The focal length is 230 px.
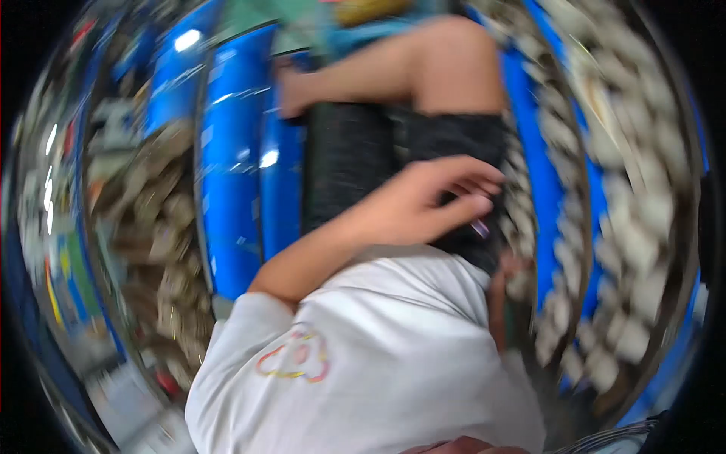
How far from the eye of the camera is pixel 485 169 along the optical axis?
21.4 cm

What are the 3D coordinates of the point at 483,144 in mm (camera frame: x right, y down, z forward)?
(185, -130, 297)

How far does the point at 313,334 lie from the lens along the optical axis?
0.230 m

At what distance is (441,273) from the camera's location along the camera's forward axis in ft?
1.049

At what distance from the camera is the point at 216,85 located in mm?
692

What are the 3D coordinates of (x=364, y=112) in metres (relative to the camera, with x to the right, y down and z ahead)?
(0.007, -0.247, 0.441)

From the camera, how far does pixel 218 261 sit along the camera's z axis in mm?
901

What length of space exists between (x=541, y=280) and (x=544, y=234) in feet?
0.482

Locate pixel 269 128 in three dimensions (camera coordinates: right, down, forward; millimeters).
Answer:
(-301, -337, 670)

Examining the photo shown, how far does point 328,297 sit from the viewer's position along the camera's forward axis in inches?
11.22

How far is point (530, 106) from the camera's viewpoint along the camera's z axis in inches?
16.73

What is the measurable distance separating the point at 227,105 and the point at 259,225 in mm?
487

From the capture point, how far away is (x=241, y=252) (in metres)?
0.895

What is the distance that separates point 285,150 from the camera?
42.03 inches

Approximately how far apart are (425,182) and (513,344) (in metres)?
1.213
